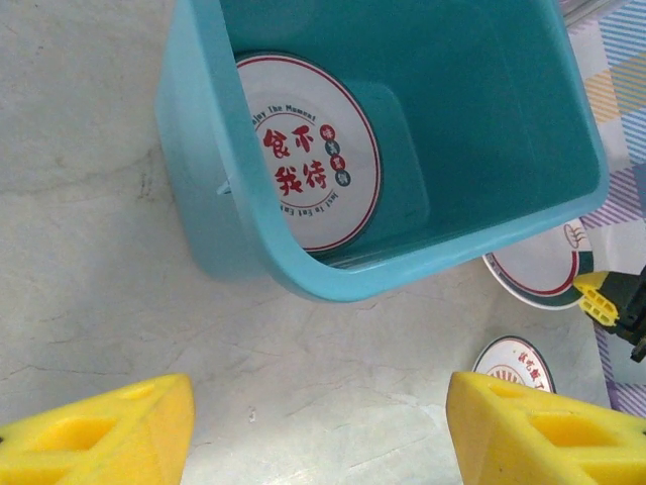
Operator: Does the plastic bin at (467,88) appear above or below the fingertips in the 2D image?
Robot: In the 2D image, the plastic bin at (467,88) is above the fingertips.
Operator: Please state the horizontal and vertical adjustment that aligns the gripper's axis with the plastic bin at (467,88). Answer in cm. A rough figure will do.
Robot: In the end effector's frame, pointing the fingers straight at the plastic bin at (467,88) calls for a shift of 16 centimeters to the right and 4 centimeters up.
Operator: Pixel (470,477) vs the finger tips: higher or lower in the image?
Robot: Pixel (470,477) is lower in the image.
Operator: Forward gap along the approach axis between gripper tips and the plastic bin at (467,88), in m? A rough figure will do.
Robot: 0.37 meters in the pointing direction.
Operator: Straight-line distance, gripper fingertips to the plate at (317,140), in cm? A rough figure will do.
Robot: My estimate: 30 centimeters.
